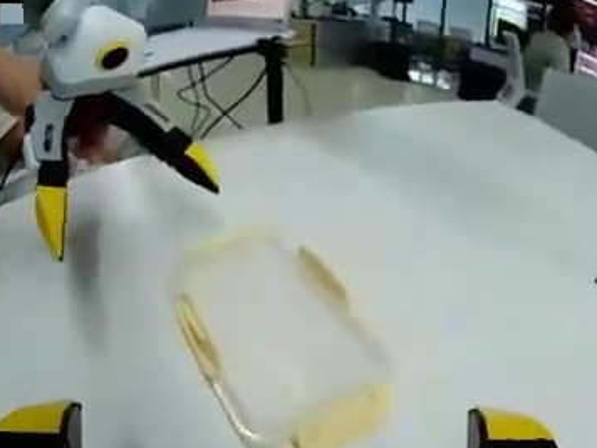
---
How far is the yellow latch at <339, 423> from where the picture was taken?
17.3 cm

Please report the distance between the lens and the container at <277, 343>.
22.8 cm

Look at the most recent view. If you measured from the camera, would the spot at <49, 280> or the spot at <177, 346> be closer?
the spot at <177, 346>

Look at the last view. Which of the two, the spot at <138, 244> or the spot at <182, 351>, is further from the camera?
the spot at <138, 244>

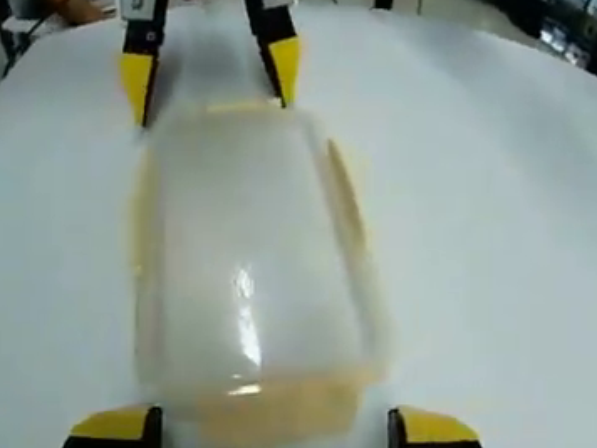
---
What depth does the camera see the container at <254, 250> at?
17.2 cm

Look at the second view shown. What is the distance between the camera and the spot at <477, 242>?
19.5 cm

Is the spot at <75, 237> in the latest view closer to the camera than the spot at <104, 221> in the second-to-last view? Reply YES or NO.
YES

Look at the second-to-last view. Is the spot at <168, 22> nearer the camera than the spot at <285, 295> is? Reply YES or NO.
NO

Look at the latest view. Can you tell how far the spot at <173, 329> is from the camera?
14.4 cm

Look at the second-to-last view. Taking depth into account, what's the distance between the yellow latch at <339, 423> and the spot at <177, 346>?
12.1 cm

